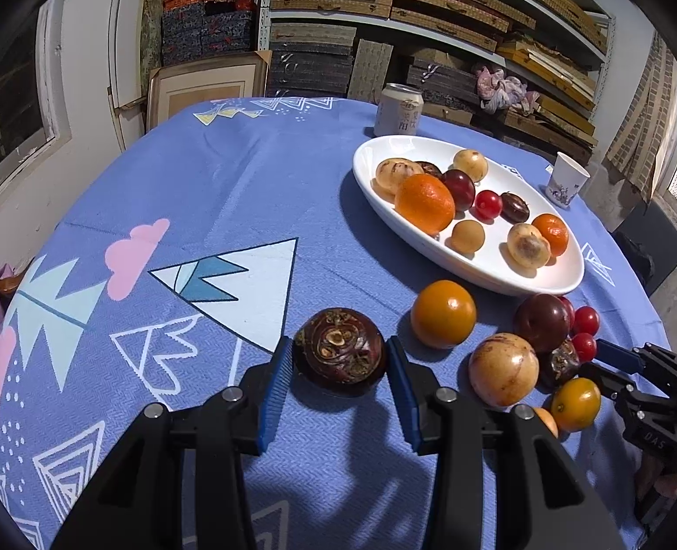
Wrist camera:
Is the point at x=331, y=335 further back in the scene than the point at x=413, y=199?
no

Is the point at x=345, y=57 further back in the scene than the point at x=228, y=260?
yes

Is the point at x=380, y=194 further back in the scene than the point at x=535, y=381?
yes

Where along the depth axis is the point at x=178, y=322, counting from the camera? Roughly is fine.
It's roughly 0.14 metres from the lens.

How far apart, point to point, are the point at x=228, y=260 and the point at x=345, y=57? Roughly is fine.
I get 1.27 metres.

